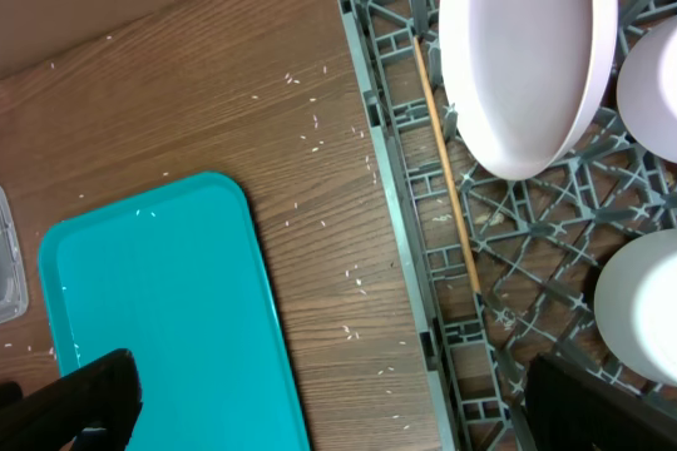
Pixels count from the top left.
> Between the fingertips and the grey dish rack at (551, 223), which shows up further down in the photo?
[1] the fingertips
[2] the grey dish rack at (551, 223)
1
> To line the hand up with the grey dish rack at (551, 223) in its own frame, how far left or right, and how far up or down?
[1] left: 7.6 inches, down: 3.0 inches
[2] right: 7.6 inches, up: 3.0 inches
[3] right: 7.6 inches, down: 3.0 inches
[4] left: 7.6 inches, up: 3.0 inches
3
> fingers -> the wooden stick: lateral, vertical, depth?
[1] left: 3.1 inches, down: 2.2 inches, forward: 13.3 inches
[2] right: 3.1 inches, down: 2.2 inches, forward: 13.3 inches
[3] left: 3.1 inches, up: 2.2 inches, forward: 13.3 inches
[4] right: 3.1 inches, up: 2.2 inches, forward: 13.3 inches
4
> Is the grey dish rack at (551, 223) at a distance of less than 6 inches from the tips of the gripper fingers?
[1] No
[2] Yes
1
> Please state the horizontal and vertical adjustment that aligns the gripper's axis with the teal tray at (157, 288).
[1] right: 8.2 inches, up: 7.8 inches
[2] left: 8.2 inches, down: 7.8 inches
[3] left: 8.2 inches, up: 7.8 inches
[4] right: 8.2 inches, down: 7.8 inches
2
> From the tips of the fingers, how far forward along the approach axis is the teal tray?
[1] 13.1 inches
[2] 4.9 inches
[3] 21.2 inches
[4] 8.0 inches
1
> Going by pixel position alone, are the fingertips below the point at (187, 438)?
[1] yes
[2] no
2
